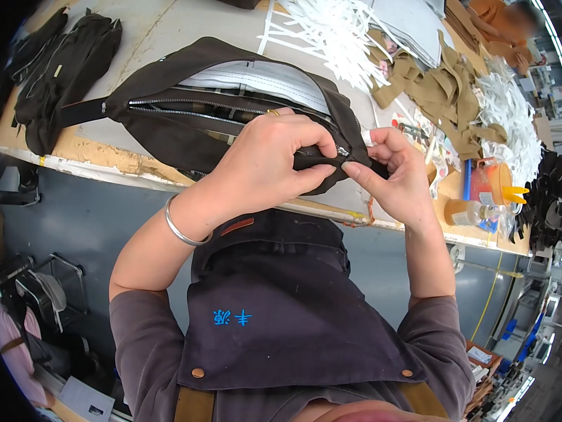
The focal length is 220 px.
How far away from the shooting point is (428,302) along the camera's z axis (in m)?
0.252

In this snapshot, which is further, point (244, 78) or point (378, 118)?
point (378, 118)

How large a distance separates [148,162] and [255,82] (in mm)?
214

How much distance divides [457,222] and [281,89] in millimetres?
480

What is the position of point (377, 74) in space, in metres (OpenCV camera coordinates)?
(0.201, -0.294, 0.363)

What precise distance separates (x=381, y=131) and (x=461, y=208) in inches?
14.62

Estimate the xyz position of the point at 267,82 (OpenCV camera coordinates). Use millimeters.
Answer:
(-16, -128, 189)

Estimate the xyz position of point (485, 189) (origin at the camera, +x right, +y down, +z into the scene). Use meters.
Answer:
(0.536, -0.056, 0.377)

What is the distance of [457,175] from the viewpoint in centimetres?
43.2

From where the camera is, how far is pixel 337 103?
0.198 m

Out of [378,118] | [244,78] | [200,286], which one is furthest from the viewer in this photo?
[378,118]

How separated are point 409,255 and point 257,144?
248 mm

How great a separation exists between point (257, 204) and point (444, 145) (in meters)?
0.519

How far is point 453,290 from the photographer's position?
9.65 inches

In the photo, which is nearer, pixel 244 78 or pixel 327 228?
pixel 244 78

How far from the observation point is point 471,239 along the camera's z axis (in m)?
0.455

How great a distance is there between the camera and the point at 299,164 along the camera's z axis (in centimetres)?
20.7

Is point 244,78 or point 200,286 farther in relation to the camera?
point 200,286

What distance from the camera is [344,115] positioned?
0.644ft

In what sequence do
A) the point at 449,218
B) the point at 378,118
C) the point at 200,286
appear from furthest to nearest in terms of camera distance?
the point at 449,218 → the point at 378,118 → the point at 200,286

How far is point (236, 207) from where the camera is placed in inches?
6.81

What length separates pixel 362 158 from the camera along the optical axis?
0.212 metres

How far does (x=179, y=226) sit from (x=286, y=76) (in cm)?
18.0
